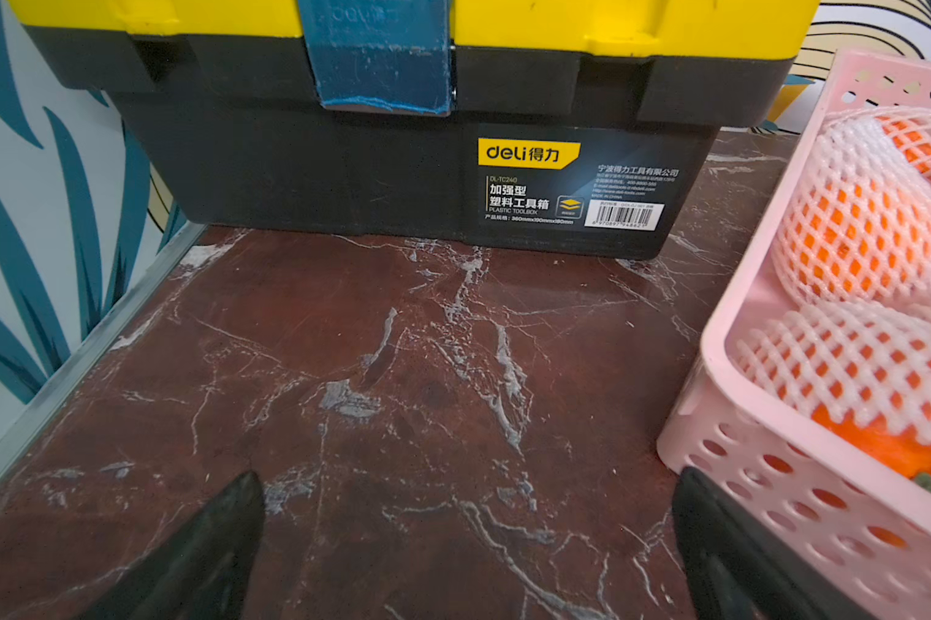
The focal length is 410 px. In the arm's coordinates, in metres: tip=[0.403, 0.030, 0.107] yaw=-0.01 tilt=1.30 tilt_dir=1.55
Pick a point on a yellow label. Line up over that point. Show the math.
Yellow label: pixel (498, 152)
Where the gripper would land: (458, 584)
Gap right in the picture ≈ 0.019 m
Gap up in the picture ≈ 0.162 m
Picture right, in the arm's axes = (cos(yaw), sin(yaw)) = (cos(-0.01), sin(-0.01)) = (1.000, -0.010)
Picture up, in the arm's axes = (-sin(yaw), cos(yaw)) = (0.010, 1.000)
Move = gap right · picture right + gap up · picture up = 0.019 · (1.000, -0.010) + 0.162 · (0.010, 1.000) = (0.021, 0.162) m
Target = tip + move = (0.403, 0.030) + (0.021, 0.162) = (0.424, 0.192) m
Length of the move = √(0.021² + 0.162²) = 0.163 m
Lined up already (within 0.02 m)? 0.163 ≥ 0.02, so no
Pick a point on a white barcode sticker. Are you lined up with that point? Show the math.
White barcode sticker: pixel (629, 215)
Where the gripper would land: (458, 584)
Gap right in the picture ≈ 0.098 m
Gap up in the picture ≈ 0.155 m
Picture right, in the arm's axes = (cos(yaw), sin(yaw)) = (cos(-0.01), sin(-0.01)) = (1.000, -0.010)
Picture up, in the arm's axes = (-sin(yaw), cos(yaw)) = (0.010, 1.000)
Move = gap right · picture right + gap up · picture up = 0.098 · (1.000, -0.010) + 0.155 · (0.010, 1.000) = (0.100, 0.154) m
Target = tip + move = (0.403, 0.030) + (0.100, 0.154) = (0.503, 0.184) m
Length of the move = √(0.100² + 0.154²) = 0.184 m
Lined up (within 0.02 m)? 0.184 ≥ 0.02, so no
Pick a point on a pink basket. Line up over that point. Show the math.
Pink basket: pixel (915, 560)
Where the gripper would land: (458, 584)
Gap right in the picture ≈ 0.132 m
Gap up in the picture ≈ -0.007 m, after correcting for the viewing angle (in raw pixels, the point is above the landing spot)
Picture right, in the arm's axes = (cos(yaw), sin(yaw)) = (cos(-0.01), sin(-0.01)) = (1.000, -0.010)
Picture up, in the arm's axes = (-sin(yaw), cos(yaw)) = (0.010, 1.000)
Move = gap right · picture right + gap up · picture up = 0.132 · (1.000, -0.010) + (-0.007) · (0.010, 1.000) = (0.132, -0.008) m
Target = tip + move = (0.403, 0.030) + (0.132, -0.008) = (0.535, 0.022) m
Length of the move = √(0.132² + (-0.008)²) = 0.132 m
Lined up already (within 0.02 m)? 0.132 ≥ 0.02, so no
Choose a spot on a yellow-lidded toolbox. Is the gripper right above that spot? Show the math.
Yellow-lidded toolbox: pixel (401, 24)
Where the gripper would land: (458, 584)
Gap right in the picture ≈ -0.029 m
Gap up in the picture ≈ 0.152 m
Picture right, in the arm's axes = (cos(yaw), sin(yaw)) = (cos(-0.01), sin(-0.01)) = (1.000, -0.010)
Picture up, in the arm's axes = (-sin(yaw), cos(yaw)) = (0.010, 1.000)
Move = gap right · picture right + gap up · picture up = -0.029 · (1.000, -0.010) + 0.152 · (0.010, 1.000) = (-0.027, 0.152) m
Target = tip + move = (0.403, 0.030) + (-0.027, 0.152) = (0.376, 0.182) m
Length of the move = √((-0.027)² + 0.152²) = 0.154 m
Lined up (within 0.02 m)? 0.154 ≥ 0.02, so no
